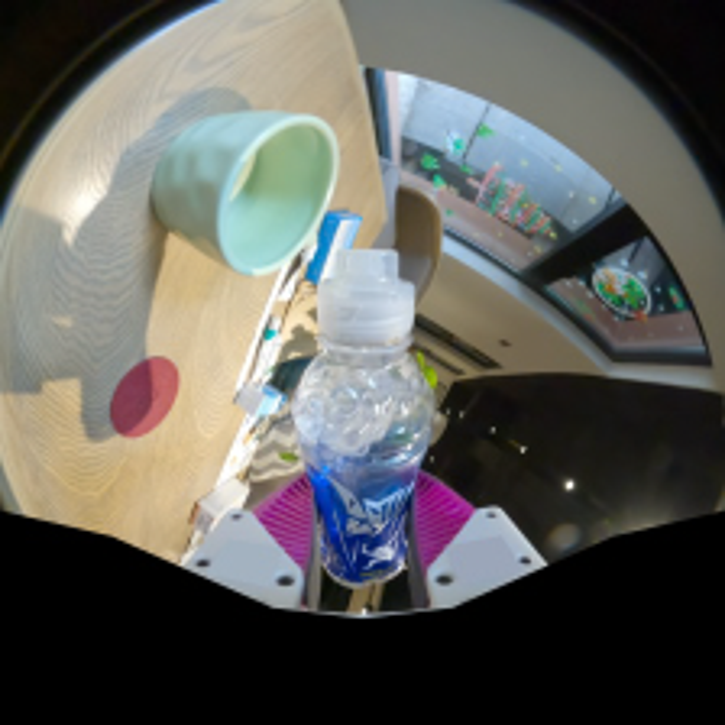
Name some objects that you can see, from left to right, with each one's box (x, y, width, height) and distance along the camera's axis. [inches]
red round coaster: [110, 356, 68, 81]; 7.8 in
light green cup: [152, 110, 188, 165]; 6.9 in
blue box: [304, 210, 58, 75]; 13.5 in
beige chair: [372, 159, 71, 145]; 48.6 in

